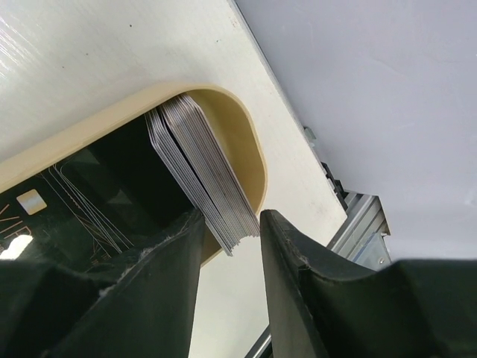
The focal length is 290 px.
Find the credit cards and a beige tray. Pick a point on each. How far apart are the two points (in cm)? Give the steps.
Credit cards: at (197, 156), depth ≈ 14.3 cm
Beige tray: at (256, 160), depth ≈ 18.2 cm
Gap in the image plane ≈ 3.1 cm
Depth gap = 18.2 - 14.3 = 3.9 cm
Straight-line distance = √(gap in the image plane² + depth gap²) = √(3.1² + 3.9²) = 5.0 cm
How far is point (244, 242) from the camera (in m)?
0.265
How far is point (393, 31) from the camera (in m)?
0.197
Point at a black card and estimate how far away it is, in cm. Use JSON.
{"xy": [89, 194], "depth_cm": 15.2}
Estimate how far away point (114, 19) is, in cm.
15.0
